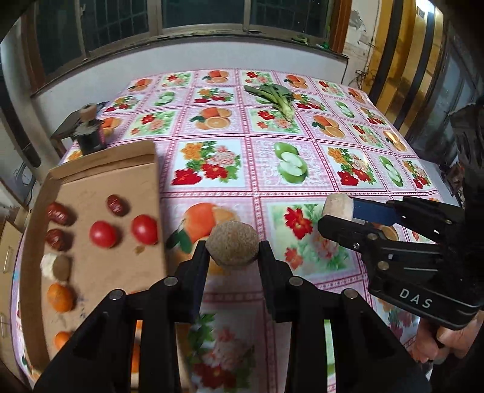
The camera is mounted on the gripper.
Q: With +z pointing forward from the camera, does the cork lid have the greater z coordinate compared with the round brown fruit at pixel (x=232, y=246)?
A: yes
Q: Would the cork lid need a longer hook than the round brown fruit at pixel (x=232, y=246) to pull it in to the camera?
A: yes
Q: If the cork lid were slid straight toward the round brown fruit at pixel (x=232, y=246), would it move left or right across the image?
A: right
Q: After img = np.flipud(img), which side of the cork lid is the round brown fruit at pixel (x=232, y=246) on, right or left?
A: right
